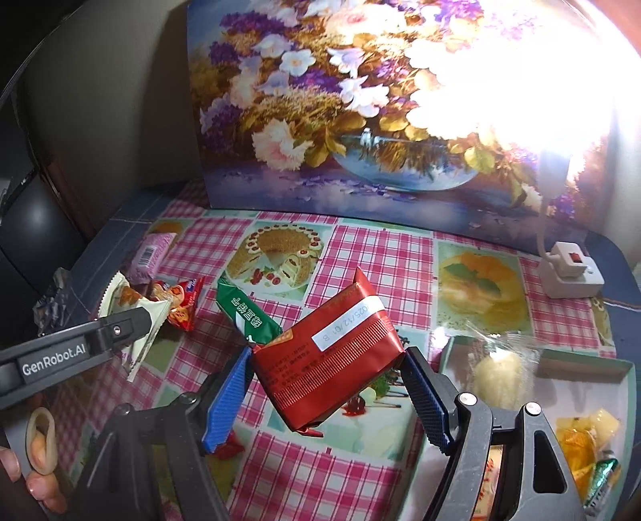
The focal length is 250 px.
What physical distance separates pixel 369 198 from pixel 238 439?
0.976 feet

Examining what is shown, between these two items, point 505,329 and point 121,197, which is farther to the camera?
point 121,197

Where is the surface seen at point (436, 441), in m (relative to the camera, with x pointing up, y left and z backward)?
(-0.055, -0.039, -0.065)

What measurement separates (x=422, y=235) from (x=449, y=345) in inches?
6.22

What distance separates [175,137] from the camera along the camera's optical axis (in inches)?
16.49

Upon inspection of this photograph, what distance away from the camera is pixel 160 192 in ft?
1.625

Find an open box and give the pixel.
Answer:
[625, 377]

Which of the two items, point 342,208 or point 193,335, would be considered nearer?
point 193,335

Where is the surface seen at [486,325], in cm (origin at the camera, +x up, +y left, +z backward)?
(-4.2, -15.9, -20.2)

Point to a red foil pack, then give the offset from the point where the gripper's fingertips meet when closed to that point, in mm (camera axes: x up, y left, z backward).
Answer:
(321, 373), offset (-1, 3, 33)

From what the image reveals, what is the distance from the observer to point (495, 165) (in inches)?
8.09

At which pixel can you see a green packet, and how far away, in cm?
(244, 313), 20.1 cm

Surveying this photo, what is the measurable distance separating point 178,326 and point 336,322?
20.3 cm

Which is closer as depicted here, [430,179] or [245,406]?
[245,406]

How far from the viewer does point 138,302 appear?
0.137m

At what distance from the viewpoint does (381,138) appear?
0.239 m

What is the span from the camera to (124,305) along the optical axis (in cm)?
13.7

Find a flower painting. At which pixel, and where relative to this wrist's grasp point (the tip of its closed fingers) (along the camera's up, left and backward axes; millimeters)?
[361, 120], offset (219, -40, -103)

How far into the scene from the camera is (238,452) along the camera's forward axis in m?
0.164

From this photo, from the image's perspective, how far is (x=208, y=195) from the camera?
1.213ft

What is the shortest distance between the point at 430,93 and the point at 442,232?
0.565 ft
